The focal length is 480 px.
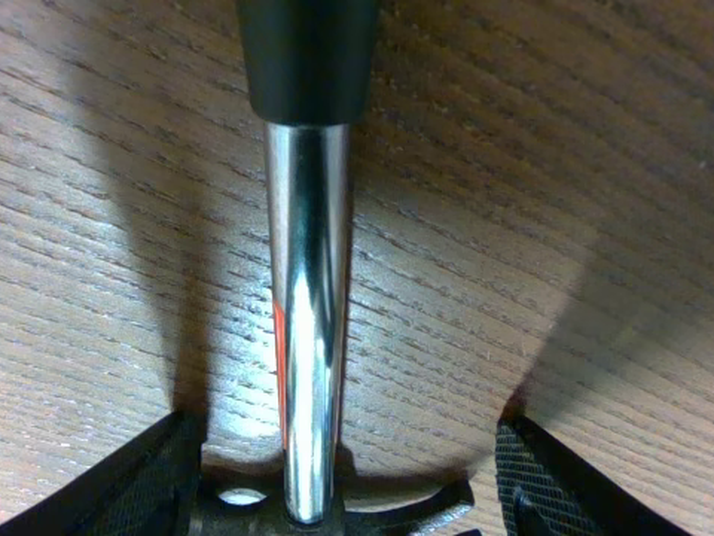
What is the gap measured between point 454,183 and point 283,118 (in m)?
0.027

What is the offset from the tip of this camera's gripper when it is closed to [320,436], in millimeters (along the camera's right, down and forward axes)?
(-4, -6, -14)

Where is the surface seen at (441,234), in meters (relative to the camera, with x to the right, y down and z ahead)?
(0.012, -0.005, 0.070)

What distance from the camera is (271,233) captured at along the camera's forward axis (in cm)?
6.0

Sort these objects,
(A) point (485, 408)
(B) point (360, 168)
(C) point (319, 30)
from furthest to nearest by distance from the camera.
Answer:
(A) point (485, 408) → (B) point (360, 168) → (C) point (319, 30)

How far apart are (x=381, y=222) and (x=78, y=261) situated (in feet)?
0.152

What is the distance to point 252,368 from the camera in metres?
0.087

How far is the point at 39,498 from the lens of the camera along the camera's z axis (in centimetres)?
11.3

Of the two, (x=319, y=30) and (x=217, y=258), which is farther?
(x=217, y=258)

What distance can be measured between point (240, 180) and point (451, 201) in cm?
2.9

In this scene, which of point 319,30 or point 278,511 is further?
point 278,511

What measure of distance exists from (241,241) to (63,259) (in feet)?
0.092

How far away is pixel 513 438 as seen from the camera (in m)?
0.086

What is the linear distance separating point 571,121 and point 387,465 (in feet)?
0.256

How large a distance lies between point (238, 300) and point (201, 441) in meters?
0.039

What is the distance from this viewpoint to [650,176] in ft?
0.214

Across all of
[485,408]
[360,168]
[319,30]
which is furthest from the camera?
[485,408]

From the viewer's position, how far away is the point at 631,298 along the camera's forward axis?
0.254 feet

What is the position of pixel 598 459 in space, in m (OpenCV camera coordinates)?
(0.052, 0.041, 0.104)

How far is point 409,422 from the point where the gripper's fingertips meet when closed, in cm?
1.3

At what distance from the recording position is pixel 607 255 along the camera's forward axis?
73mm

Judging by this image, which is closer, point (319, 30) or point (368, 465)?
point (319, 30)

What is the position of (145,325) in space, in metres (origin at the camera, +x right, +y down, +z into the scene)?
(-0.036, 0.010, 0.080)

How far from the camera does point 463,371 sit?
0.087 meters

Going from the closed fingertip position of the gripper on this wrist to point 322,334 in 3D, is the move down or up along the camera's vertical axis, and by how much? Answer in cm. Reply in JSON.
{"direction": "up", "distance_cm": 2.5}

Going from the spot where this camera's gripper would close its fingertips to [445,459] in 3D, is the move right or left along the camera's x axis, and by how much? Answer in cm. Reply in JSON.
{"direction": "right", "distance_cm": 2.1}

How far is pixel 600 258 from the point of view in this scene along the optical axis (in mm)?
73
